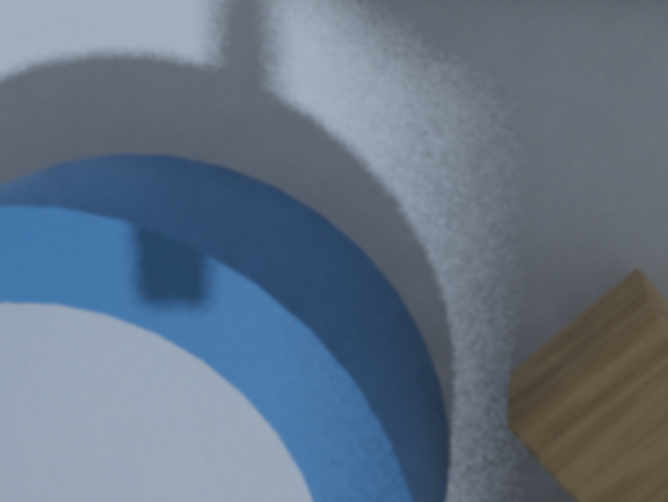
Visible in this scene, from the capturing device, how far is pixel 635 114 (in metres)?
0.19

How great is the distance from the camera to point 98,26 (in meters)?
0.20

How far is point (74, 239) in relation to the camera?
157 mm

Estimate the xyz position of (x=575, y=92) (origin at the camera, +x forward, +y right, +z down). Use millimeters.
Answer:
(190, 37, -25)

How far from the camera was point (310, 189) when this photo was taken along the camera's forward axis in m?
0.20

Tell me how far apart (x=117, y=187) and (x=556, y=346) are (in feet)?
0.23

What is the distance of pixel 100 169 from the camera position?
0.19m

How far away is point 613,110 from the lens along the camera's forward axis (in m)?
0.19

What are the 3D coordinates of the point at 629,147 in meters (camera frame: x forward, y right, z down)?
(0.191, 0.046, -0.016)

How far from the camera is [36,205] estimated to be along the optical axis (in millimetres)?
158

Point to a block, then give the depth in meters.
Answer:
[633,413], 0.172 meters

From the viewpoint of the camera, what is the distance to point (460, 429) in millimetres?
205
